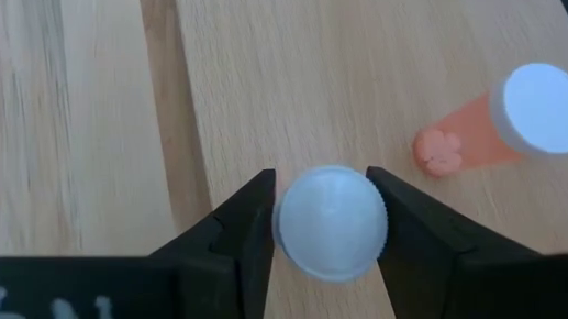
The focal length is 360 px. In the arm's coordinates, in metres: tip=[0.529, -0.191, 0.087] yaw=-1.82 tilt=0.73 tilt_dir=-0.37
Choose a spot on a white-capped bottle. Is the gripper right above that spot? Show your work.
White-capped bottle: pixel (330, 222)
Going straight down, the gripper lands at: (322, 183)
Error right in the image ~ -0.004 m
Error up in the image ~ -0.014 m
Image right, in the arm's axes = (cos(yaw), sin(yaw)) = (cos(-1.82), sin(-1.82)) = (-0.247, -0.969)
Image up, in the arm's axes = (-sin(yaw), cos(yaw)) = (0.969, -0.247)
Move = error right * image right + error up * image up = -0.004 * (-0.247, -0.969) + (-0.014) * (0.969, -0.247) = (-0.013, 0.007) m
New position = tip + move = (0.529, -0.191) + (-0.013, 0.007) = (0.516, -0.184) m
Length of the move = sqrt((-0.013)**2 + 0.007**2) = 0.015 m
Lined up (within 0.02 m)? 0.015 < 0.02, so yes
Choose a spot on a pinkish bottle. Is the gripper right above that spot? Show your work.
Pinkish bottle: pixel (503, 127)
Going straight down, the gripper lands at: (322, 183)
Error right in the image ~ 0.047 m
Error up in the image ~ 0.012 m
Image right, in the arm's axes = (cos(yaw), sin(yaw)) = (cos(-1.82), sin(-1.82)) = (-0.247, -0.969)
Image up, in the arm's axes = (-sin(yaw), cos(yaw)) = (0.969, -0.247)
Move = error right * image right + error up * image up = 0.047 * (-0.247, -0.969) + 0.012 * (0.969, -0.247) = (0.000, -0.049) m
New position = tip + move = (0.529, -0.191) + (0.000, -0.049) = (0.529, -0.240) m
Length of the move = sqrt(0.000**2 + (-0.049)**2) = 0.049 m
Lined up (within 0.02 m)? 0.049 >= 0.02, so no
